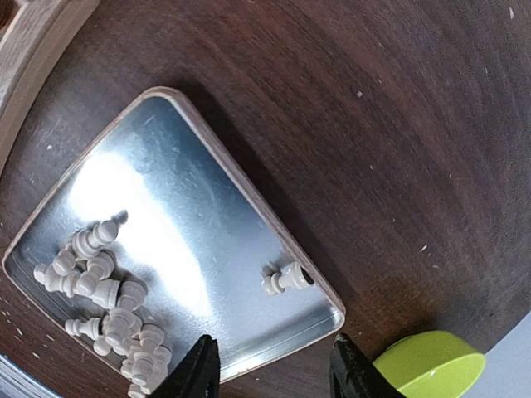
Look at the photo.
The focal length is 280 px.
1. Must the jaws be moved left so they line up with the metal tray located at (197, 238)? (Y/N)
Y.
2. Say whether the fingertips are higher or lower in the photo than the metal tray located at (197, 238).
Lower.
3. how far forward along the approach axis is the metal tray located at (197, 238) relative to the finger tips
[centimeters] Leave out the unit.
6.0
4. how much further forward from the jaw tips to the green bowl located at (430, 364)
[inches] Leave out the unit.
0.9
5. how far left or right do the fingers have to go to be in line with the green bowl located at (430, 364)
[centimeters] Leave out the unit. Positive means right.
10.4
